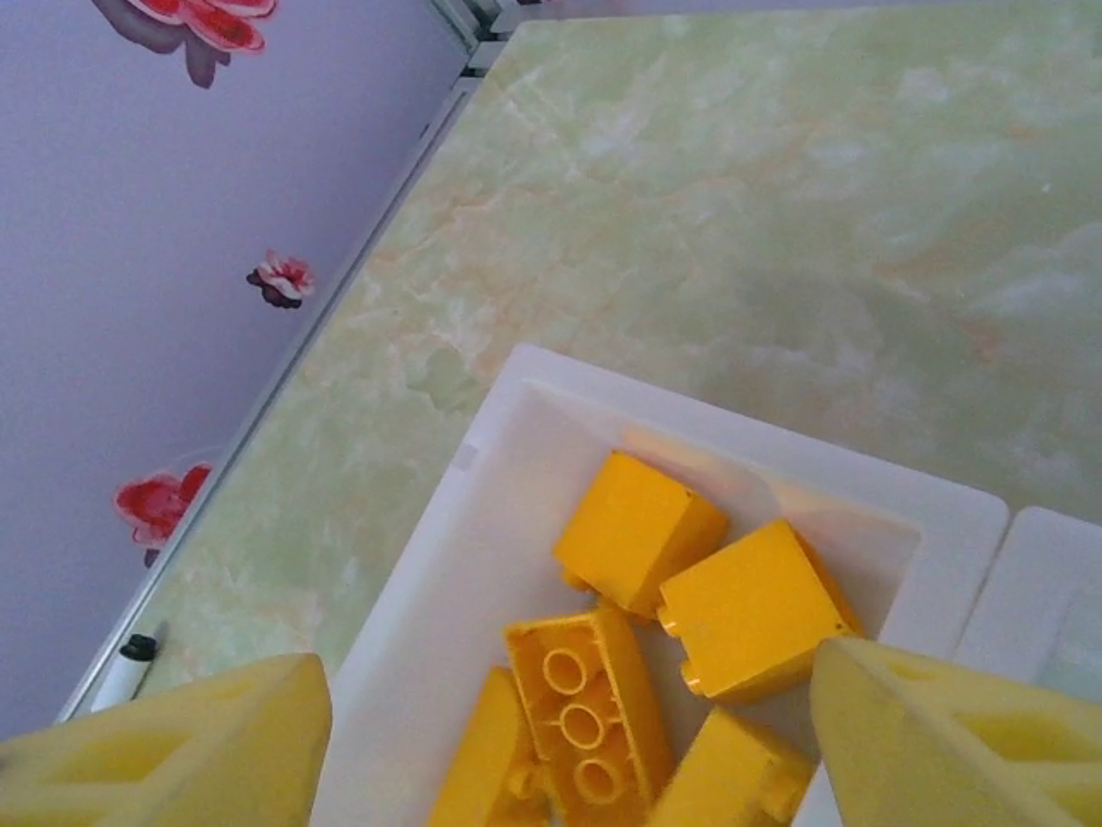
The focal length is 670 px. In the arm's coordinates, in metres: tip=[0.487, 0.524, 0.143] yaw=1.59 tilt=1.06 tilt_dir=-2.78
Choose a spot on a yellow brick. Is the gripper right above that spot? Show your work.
Yellow brick: pixel (741, 776)
Going straight down, the gripper lands at: (765, 727)
Offset right in the picture ~ -0.007 m
Offset up in the picture ~ -0.010 m
Picture right, in the arm's axes = (cos(yaw), sin(yaw)) = (cos(1.59), sin(1.59)) = (-0.019, 1.000)
Picture up, in the arm's axes = (-sin(yaw), cos(yaw)) = (-1.000, -0.019)
Move = offset right * picture right + offset up * picture up = -0.007 * (-0.019, 1.000) + (-0.010) * (-1.000, -0.019) = (0.010, -0.007) m
Target = tip + move = (0.487, 0.524) + (0.010, -0.007) = (0.497, 0.517) m
Distance to move = sqrt(0.010**2 + (-0.007)**2) = 0.012 m
Lined up (within 0.02 m)? 0.012 < 0.02, so yes
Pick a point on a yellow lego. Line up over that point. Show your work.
Yellow lego: pixel (751, 610)
Going straight down, the gripper lands at: (765, 727)
Offset right in the picture ~ 0.003 m
Offset up in the picture ~ 0.027 m
Picture right, in the arm's axes = (cos(yaw), sin(yaw)) = (cos(1.59), sin(1.59)) = (-0.019, 1.000)
Picture up, in the arm's axes = (-sin(yaw), cos(yaw)) = (-1.000, -0.019)
Move = offset right * picture right + offset up * picture up = 0.003 * (-0.019, 1.000) + 0.027 * (-1.000, -0.019) = (-0.027, 0.002) m
Target = tip + move = (0.487, 0.524) + (-0.027, 0.002) = (0.460, 0.526) m
Distance to move = sqrt((-0.027)**2 + 0.002**2) = 0.027 m
Lined up already (within 0.02 m)? 0.027 >= 0.02, so no
